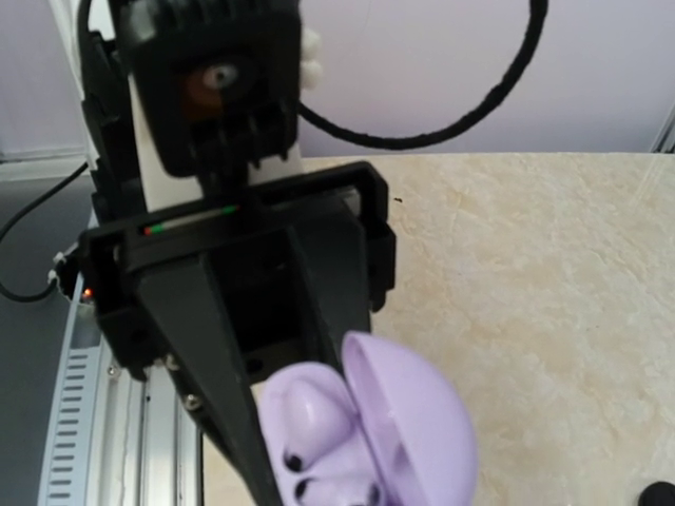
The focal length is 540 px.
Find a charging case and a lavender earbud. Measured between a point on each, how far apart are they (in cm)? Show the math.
Charging case: at (411, 442), depth ≈ 9.5 cm
Lavender earbud: at (320, 424), depth ≈ 10.4 cm
Offset across the image ≈ 1.7 cm
Depth offset = 10.4 − 9.5 = 0.9 cm
Total distance = √(offset across the image² + depth offset²) = √(1.7² + 0.9²) = 1.9 cm
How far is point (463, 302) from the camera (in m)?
0.536
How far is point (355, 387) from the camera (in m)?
0.111
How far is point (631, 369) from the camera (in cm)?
48.9
